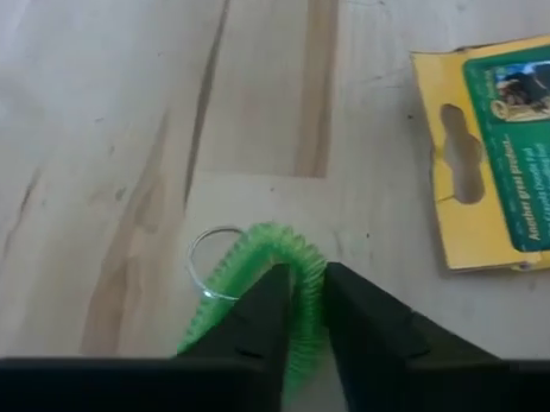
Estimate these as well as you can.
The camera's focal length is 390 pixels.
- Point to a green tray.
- I can't tell, because I don't see any green tray.
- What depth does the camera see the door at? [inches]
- This image doesn't seem to have a door in it.
- What's the range from the camera to the green coil? [inches]
- About 4.0 in.
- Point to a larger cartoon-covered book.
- I'd need a view that shows the larger cartoon-covered book, and this one doesn't.
- The point at (386, 86) from the point at (183, 176), distance? [inches]
- The distance is about 2.9 in.
- So how far is the point at (435, 271) from the point at (310, 112)? [inches]
- approx 2.5 in
